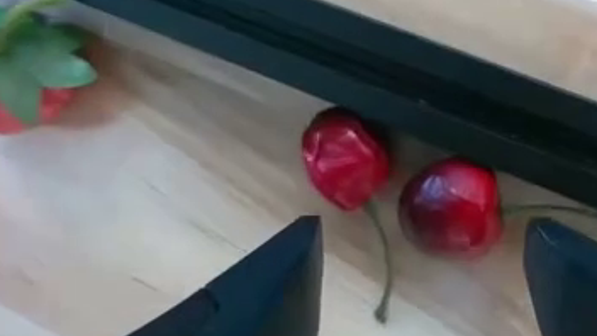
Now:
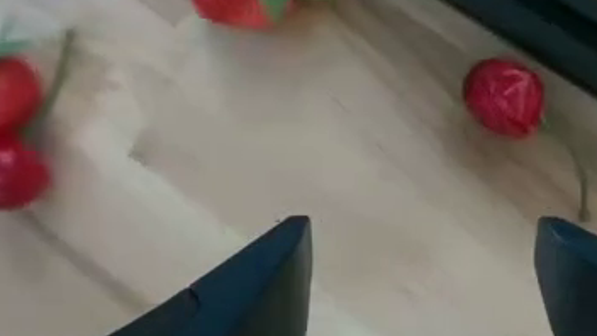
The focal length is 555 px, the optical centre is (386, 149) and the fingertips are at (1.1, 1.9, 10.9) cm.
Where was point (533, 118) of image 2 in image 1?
[375, 178]
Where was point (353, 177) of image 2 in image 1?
[192, 270]
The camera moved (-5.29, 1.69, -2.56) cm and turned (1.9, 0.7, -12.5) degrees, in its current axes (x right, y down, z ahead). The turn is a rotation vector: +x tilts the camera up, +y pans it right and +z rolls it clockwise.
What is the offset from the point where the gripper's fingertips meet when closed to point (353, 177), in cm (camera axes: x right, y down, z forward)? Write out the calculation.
Match in image 1: (192, 270)
Lens distortion: small
Without the rotation = (192, 270) rotated by (-1.9, -0.7, 12.5) degrees = (159, 244)
Parallax in x = 159 - 353 = -194 px
Pixels from centre = 159 - 386 = -227 px
Depth = (focal length · move right - pixels from centre · move ahead) / parallax = (555 · (-5.29) - (-227) · (-2.56)) / (-194) = (-2935.95 - 581.12) / (-194) = -3517.07 / (-194) = 18.1 cm
Right of the camera = (x - centre x) · depth / focal length = (353 - 386) · 18.1 / 555 = -1.1 cm
Down from the camera = (y - centre y) · depth / focal length = (177 - 149) · 18.1 / 555 = 0.9 cm
From the fingertips = (right, down, depth) - fingertips = (-1.1, 0.9, 18.1) - (1.1, 1.9, 10.9) = (-2.2, -1.0, 7.2) cm
Between the fingers? no
